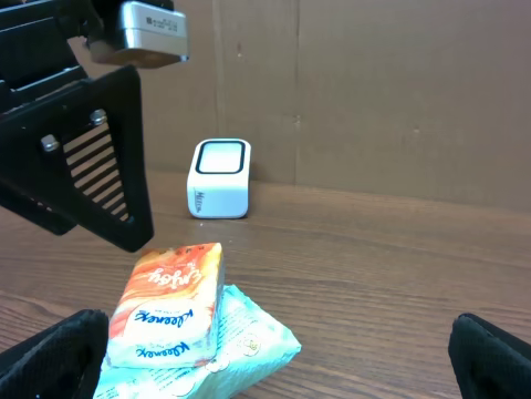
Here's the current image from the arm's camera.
which is longer irl, the packet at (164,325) or the small white box-shaped plastic scanner
[1] the small white box-shaped plastic scanner
[2] the packet
Answer: [1] the small white box-shaped plastic scanner
The packet stays where it is. Does the small white box-shaped plastic scanner need to move up or down in the image to get there?
[1] up
[2] down
Answer: [2] down
The packet is the goal; which way does the small white box-shaped plastic scanner move relative to the camera: farther or closer?
[1] closer
[2] farther
Answer: [1] closer
